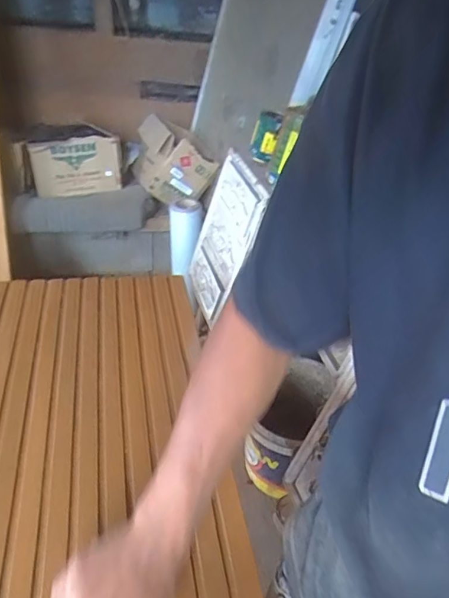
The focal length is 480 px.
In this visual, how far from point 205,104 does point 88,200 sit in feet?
2.195

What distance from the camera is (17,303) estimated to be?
0.739 metres

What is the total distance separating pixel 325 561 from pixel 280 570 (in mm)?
85

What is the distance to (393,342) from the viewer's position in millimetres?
270

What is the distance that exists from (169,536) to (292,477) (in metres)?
0.753

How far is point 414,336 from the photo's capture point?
0.251 m

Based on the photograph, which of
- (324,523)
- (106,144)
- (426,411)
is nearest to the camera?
(426,411)

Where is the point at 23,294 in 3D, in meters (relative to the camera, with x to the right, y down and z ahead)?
(-0.318, -0.007, 0.754)

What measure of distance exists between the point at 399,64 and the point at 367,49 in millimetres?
20

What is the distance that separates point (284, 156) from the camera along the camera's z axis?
3.880ft

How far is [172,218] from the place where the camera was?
5.213 feet

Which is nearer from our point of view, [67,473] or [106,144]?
[67,473]

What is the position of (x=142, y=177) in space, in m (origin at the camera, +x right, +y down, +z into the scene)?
(-0.300, -0.441, 1.728)

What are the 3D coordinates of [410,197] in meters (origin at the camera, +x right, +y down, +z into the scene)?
(0.091, -0.050, 0.233)

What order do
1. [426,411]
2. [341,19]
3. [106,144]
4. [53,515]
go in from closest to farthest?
[426,411]
[53,515]
[341,19]
[106,144]

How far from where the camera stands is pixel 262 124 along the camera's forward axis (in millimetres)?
1309

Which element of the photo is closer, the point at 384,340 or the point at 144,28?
the point at 384,340

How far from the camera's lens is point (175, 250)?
5.276ft

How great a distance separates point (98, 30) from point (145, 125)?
1.348 feet

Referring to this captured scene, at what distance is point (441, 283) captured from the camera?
0.756ft

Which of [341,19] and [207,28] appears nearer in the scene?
[341,19]

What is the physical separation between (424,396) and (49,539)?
434mm

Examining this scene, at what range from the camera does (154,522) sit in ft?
1.348
